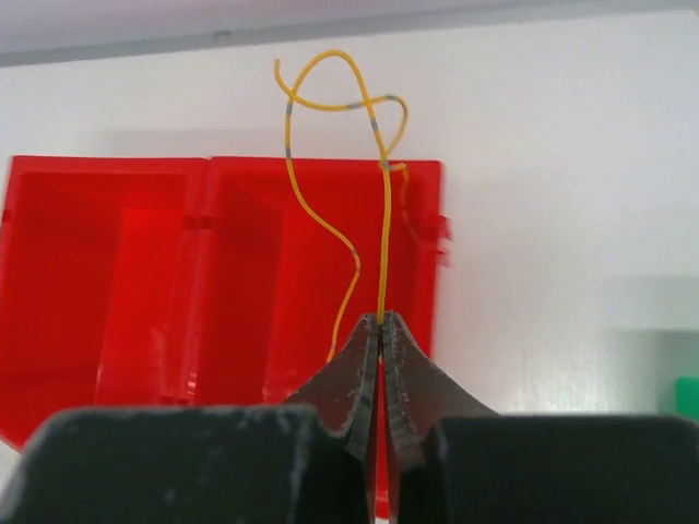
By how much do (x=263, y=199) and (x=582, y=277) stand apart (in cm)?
19.3

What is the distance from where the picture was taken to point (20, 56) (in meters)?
0.402

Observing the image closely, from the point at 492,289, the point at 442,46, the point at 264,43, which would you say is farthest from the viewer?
the point at 264,43

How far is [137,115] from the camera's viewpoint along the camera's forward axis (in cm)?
36.4

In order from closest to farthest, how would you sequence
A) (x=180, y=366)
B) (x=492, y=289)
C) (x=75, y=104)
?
1. (x=180, y=366)
2. (x=492, y=289)
3. (x=75, y=104)

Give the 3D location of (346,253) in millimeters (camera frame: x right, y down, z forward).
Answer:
(-1, -5, 302)

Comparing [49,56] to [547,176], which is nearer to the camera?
[547,176]

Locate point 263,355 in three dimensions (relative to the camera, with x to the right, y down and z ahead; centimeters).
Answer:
(-5.3, 5.8, 29.8)

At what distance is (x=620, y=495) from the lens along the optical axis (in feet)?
0.093

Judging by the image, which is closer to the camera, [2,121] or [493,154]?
[493,154]

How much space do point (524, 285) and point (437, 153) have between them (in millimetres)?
100

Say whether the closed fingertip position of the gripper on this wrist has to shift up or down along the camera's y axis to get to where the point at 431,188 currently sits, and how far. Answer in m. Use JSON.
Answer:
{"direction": "up", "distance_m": 0.053}

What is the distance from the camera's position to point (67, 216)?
29.6 centimetres

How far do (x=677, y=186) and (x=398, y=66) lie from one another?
0.191 meters

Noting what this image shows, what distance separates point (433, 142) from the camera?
0.995 feet

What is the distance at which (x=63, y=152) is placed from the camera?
0.375m

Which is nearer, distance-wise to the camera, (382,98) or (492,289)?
(492,289)

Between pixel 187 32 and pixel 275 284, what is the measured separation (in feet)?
0.680

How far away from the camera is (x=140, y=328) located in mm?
327

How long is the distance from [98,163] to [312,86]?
14.7 cm

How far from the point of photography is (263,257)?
290 millimetres

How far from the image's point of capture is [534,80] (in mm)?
293

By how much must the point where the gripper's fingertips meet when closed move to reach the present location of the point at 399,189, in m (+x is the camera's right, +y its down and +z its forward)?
(0.014, -0.054, 0.078)

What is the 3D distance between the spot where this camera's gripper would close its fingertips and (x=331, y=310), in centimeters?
15.1

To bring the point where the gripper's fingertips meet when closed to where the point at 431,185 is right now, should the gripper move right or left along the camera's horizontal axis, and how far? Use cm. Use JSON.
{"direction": "right", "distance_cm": 2.7}

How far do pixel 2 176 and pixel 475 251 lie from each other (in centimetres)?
36.5

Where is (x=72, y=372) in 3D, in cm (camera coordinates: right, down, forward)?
(-17.3, 7.0, 30.7)
